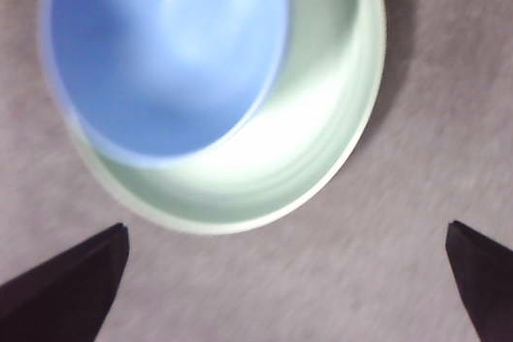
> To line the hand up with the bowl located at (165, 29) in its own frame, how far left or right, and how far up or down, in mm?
left by 76 mm, up by 34 mm
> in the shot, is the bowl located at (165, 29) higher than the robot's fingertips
yes
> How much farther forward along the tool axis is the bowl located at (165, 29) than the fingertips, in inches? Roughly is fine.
7 in
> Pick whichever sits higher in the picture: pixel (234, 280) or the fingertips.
the fingertips
